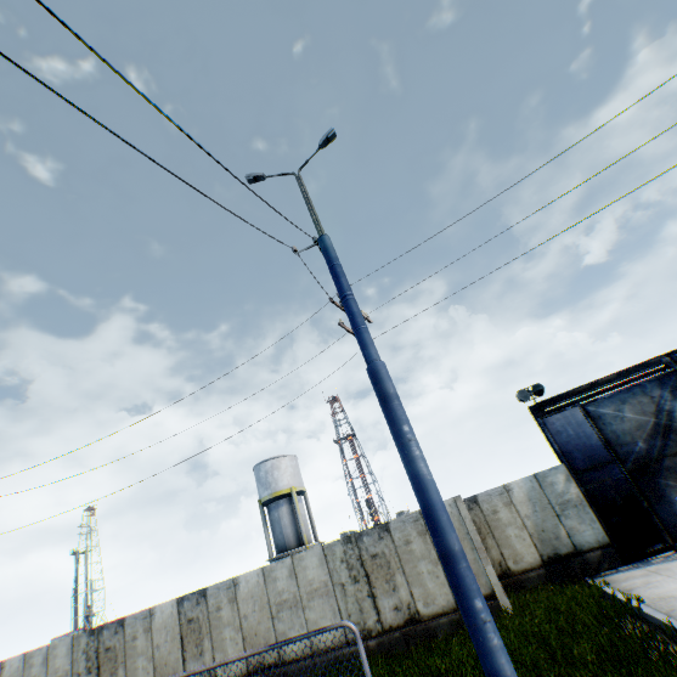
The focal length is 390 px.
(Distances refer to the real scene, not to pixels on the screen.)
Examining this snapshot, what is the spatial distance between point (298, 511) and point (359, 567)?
20.5 meters

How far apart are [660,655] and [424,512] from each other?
5727 millimetres

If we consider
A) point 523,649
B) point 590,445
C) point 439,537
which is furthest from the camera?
point 590,445

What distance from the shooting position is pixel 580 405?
52.9ft

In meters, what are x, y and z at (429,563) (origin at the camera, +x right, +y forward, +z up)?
(2.89, 12.49, -7.23)

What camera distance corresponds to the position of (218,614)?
13708 mm

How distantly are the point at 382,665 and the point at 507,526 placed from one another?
706 cm

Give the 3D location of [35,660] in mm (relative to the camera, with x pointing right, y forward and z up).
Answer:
(-12142, 14982, -12882)

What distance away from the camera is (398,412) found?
524 centimetres

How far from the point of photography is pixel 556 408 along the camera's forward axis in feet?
53.2

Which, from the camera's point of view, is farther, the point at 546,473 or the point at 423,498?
the point at 546,473

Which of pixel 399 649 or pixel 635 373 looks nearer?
pixel 399 649

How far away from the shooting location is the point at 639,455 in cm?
1488

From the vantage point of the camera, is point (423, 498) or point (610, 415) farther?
point (610, 415)

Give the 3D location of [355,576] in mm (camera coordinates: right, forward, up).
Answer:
(532, 12942, -7985)

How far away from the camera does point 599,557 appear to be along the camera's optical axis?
13885 millimetres

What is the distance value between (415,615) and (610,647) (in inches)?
247

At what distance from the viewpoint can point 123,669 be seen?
13.9 meters

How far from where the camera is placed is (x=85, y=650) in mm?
14561

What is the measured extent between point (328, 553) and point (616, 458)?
1140 centimetres

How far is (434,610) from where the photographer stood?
470 inches

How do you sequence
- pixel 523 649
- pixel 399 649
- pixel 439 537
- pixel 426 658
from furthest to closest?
pixel 399 649
pixel 426 658
pixel 523 649
pixel 439 537

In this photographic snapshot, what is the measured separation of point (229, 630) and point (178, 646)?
6.98ft
